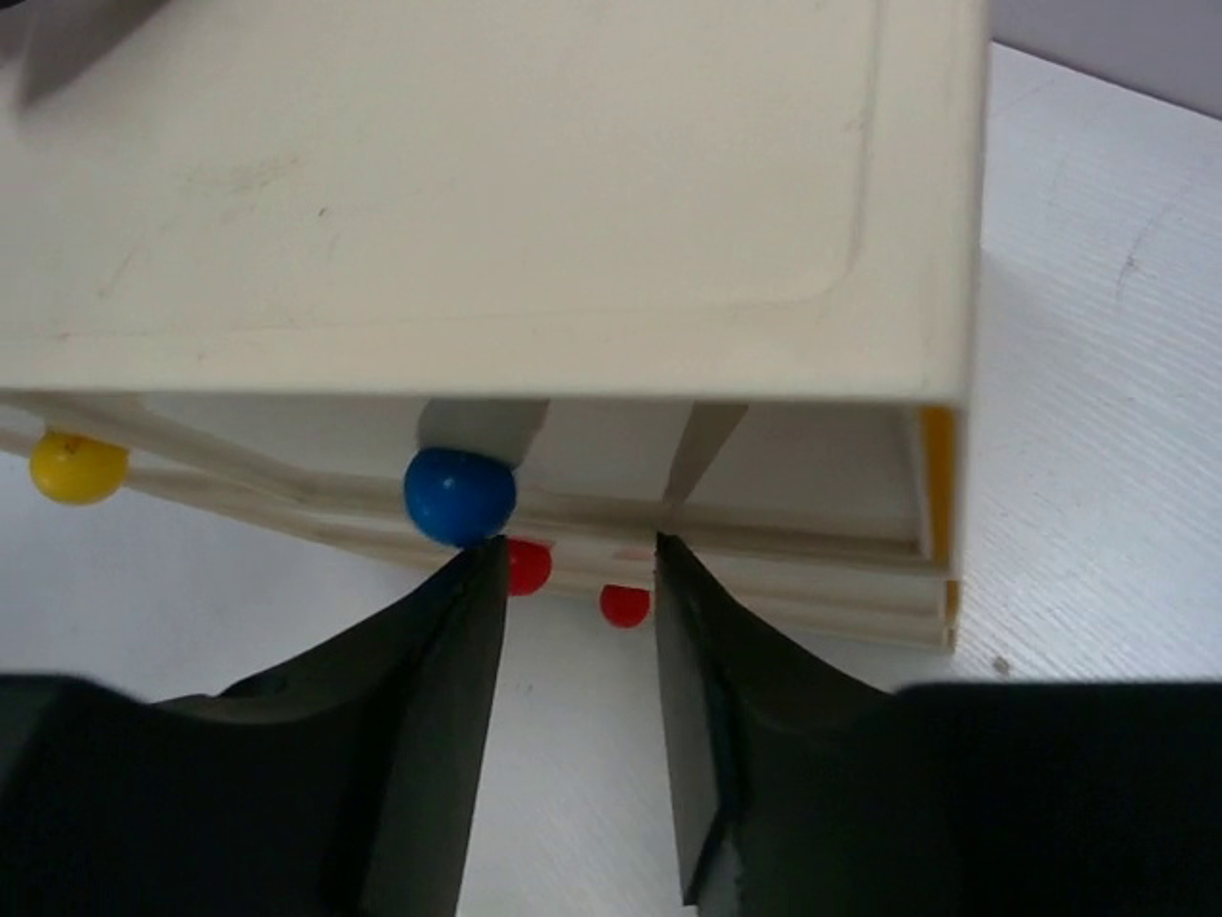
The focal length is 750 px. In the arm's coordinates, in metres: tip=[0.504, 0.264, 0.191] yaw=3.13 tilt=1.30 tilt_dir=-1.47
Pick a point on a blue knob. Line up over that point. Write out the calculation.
Blue knob: pixel (461, 493)
Spot straight below the gripper: (579, 553)
Offset right in the picture ~ -0.006 m
Offset up in the picture ~ 0.001 m
Picture right, in the arm's axes = (cos(yaw), sin(yaw)) = (cos(3.13), sin(3.13)) = (-1.000, 0.012)
Picture up, in the arm's axes = (-sin(yaw), cos(yaw)) = (-0.012, -1.000)
Move = offset right * picture right + offset up * picture up = -0.006 * (-1.000, 0.012) + 0.001 * (-0.012, -1.000) = (0.006, -0.001) m
New position = tip + move = (0.504, 0.264) + (0.006, -0.001) = (0.510, 0.263) m
Distance to move = sqrt(0.006**2 + (-0.001)**2) = 0.006 m
Lined up already (within 0.02 m)? 0.006 < 0.02, so yes
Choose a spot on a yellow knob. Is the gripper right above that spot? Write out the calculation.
Yellow knob: pixel (77, 465)
Spot straight below the gripper: (579, 553)
Offset right in the picture ~ -0.114 m
Offset up in the picture ~ 0.024 m
Picture right, in the arm's axes = (cos(yaw), sin(yaw)) = (cos(3.13), sin(3.13)) = (-1.000, 0.012)
Picture up, in the arm's axes = (-sin(yaw), cos(yaw)) = (-0.012, -1.000)
Move = offset right * picture right + offset up * picture up = -0.114 * (-1.000, 0.012) + 0.024 * (-0.012, -1.000) = (0.114, -0.025) m
New position = tip + move = (0.504, 0.264) + (0.114, -0.025) = (0.618, 0.239) m
Distance to move = sqrt(0.114**2 + (-0.025)**2) = 0.117 m
Lined up (within 0.02 m)? 0.117 >= 0.02, so no
